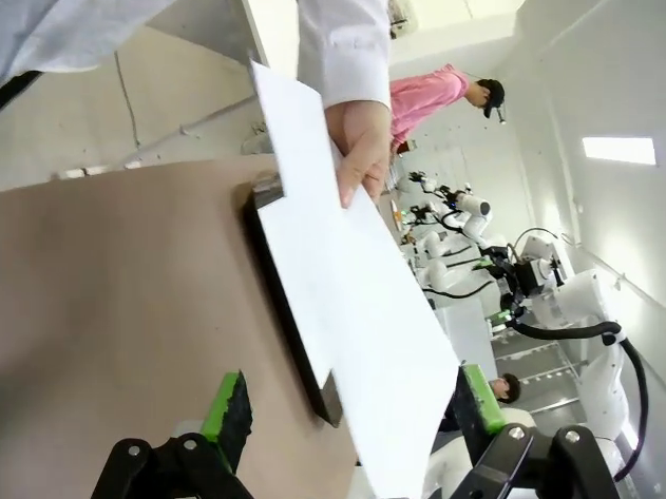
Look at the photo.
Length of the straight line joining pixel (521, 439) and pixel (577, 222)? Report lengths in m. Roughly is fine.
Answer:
around 4.04 metres
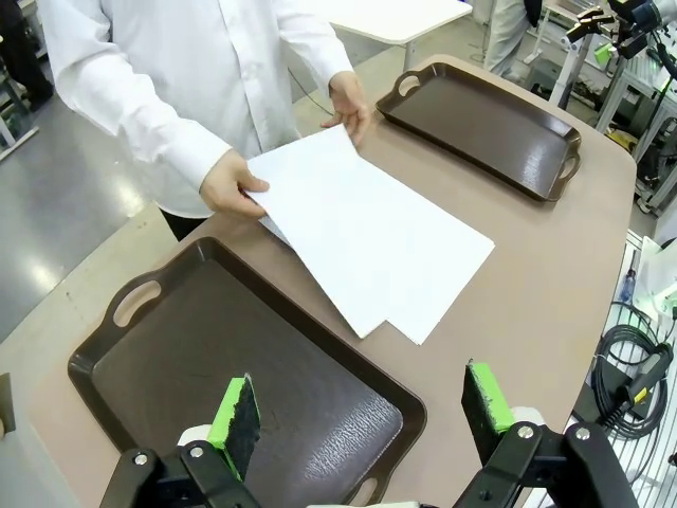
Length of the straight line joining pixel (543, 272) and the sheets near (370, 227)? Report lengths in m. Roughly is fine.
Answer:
around 0.28 metres
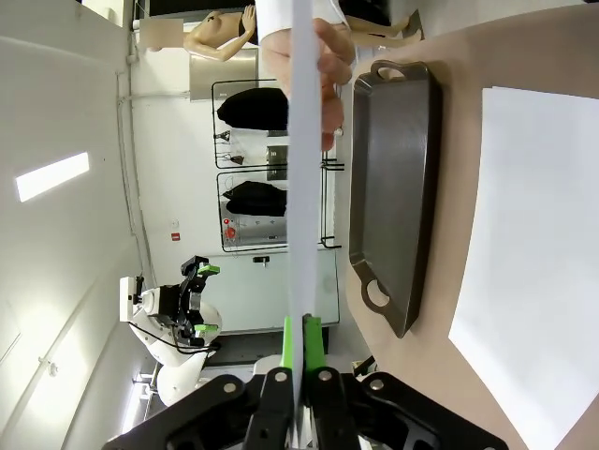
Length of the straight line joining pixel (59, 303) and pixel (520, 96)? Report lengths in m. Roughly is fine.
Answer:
around 3.03 metres
